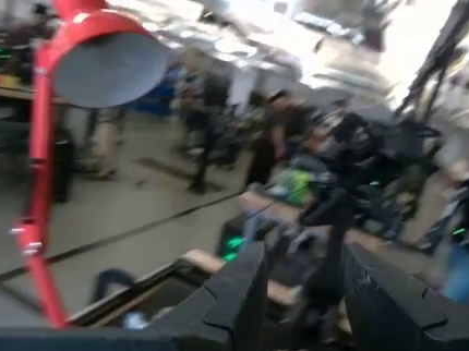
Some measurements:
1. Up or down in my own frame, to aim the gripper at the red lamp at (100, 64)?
up
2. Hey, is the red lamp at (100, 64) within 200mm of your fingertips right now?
no
